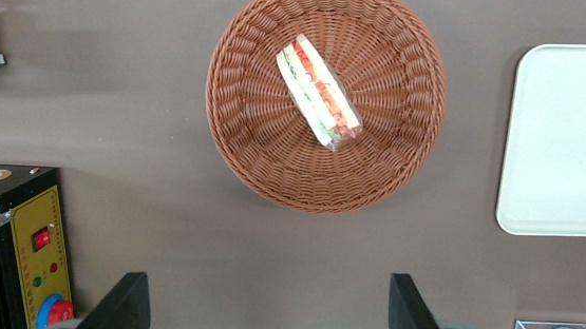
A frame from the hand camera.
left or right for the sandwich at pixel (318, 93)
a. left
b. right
b. right
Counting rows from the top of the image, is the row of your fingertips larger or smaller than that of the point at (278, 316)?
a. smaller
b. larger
a. smaller
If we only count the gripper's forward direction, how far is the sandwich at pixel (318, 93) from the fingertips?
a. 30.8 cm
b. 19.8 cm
a. 30.8 cm
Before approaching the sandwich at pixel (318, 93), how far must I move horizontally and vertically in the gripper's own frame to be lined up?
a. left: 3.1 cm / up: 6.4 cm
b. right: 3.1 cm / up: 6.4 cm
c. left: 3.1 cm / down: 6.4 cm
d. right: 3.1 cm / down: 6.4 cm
b. right: 3.1 cm / up: 6.4 cm
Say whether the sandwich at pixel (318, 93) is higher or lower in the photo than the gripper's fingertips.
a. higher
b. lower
a. higher
